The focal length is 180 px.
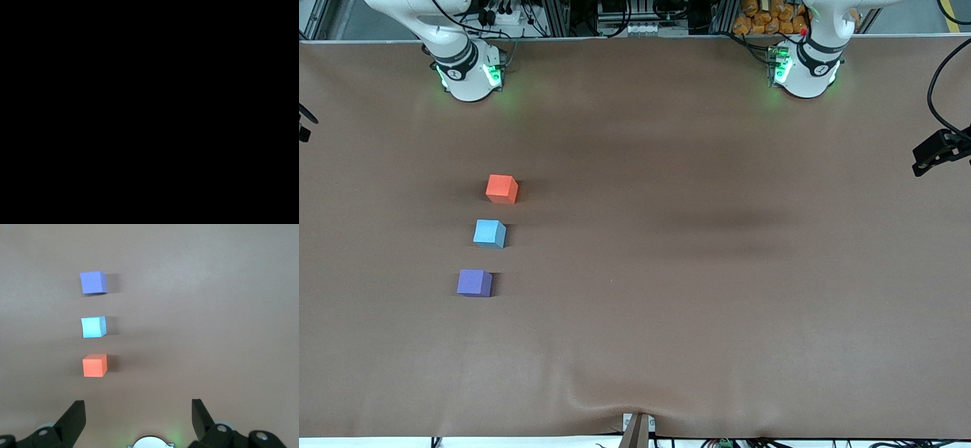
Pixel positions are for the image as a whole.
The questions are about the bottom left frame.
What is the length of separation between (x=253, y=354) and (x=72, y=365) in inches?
25.15

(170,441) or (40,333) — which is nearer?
(40,333)

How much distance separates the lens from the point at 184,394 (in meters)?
0.660

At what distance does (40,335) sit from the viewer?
0.630m

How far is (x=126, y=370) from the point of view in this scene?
64.7 centimetres

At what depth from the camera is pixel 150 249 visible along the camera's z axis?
559 millimetres

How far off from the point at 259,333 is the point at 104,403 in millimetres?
605

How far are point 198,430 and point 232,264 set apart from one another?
57.0 cm

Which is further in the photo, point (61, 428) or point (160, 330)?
point (160, 330)

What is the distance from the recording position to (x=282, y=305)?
1.910 feet

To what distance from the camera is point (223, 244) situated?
1.804 feet

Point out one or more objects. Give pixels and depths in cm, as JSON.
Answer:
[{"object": "orange block", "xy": [95, 365], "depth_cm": 58.3}, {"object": "purple block", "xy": [93, 283], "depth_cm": 52.7}, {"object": "blue block", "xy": [93, 327], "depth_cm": 55.1}]

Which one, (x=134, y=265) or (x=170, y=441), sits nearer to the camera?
(x=134, y=265)

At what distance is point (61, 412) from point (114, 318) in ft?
1.405

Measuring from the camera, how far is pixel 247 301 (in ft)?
1.913

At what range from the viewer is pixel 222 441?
93mm

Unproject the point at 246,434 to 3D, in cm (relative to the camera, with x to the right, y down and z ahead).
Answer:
(36.6, 37.6, 68.7)

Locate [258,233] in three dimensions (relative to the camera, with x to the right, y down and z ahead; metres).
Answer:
(0.327, -0.313, 0.540)
